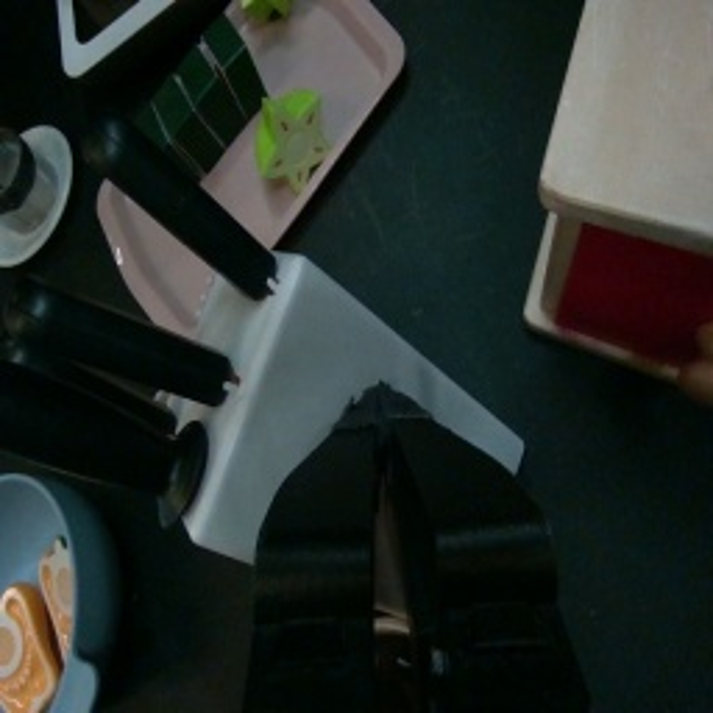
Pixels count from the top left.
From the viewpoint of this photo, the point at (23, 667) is 28 centimeters away.
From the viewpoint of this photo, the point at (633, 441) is 22 centimeters away.
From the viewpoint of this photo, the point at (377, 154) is 30 centimeters away.
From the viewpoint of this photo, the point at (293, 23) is 34 centimeters away.
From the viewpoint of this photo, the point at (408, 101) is 30 centimeters away.
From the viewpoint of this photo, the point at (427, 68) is 31 centimeters away.
